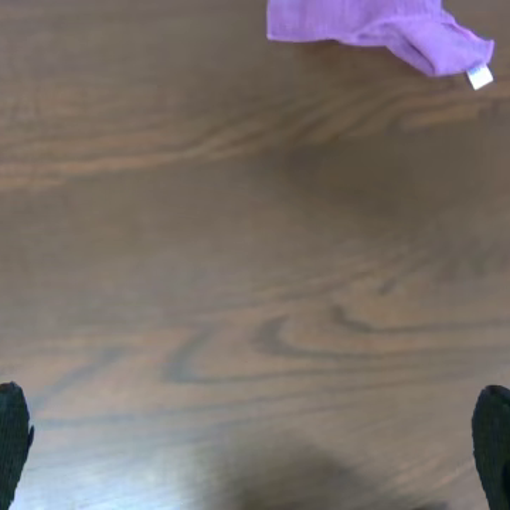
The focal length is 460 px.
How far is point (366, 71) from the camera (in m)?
0.533
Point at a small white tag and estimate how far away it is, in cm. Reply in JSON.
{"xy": [479, 75], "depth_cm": 52.0}
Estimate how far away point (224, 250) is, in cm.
46.7
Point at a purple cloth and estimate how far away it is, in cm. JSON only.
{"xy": [407, 26], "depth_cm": 50.3}
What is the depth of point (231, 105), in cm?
51.0
